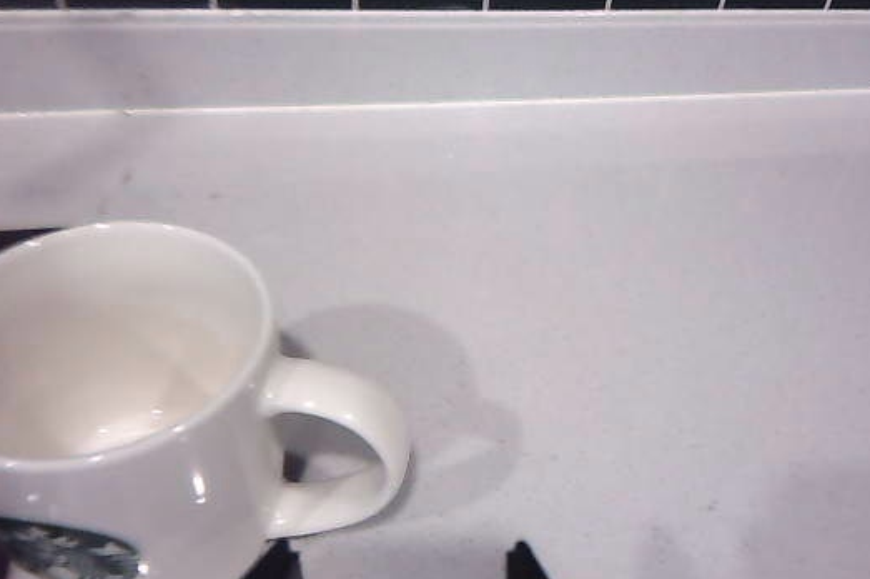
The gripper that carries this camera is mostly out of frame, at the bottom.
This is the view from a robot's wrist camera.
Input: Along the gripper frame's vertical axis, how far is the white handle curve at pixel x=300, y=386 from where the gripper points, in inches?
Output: Move the gripper 2.0 in down.
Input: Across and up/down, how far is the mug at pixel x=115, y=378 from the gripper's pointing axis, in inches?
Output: Move 4.4 in left and 3.0 in down.
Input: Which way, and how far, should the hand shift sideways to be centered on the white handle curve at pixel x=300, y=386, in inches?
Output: Best guess: 1.6 in left.
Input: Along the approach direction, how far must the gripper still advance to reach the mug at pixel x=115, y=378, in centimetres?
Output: Close to 13.0 cm.
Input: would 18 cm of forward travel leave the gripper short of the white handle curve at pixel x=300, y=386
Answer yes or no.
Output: no
